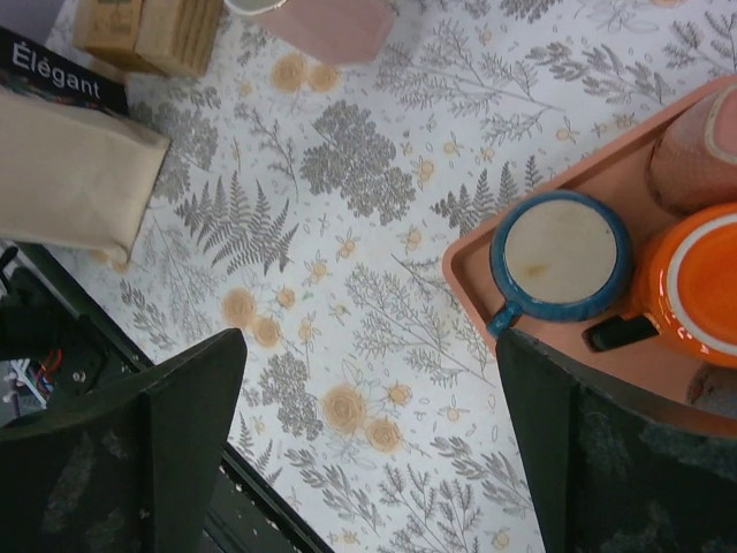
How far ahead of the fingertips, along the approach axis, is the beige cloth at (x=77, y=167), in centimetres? About 28.9 cm.
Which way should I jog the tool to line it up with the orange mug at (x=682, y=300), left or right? Right.
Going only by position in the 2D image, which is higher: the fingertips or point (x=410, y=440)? The fingertips.
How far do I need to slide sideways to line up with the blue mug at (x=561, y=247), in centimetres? 11.4 cm right.
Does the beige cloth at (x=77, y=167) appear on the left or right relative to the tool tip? Left.
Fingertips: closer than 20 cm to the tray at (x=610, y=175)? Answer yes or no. No.
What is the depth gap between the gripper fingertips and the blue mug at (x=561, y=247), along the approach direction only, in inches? About 4.1 in.
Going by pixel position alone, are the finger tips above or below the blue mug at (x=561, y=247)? Below.
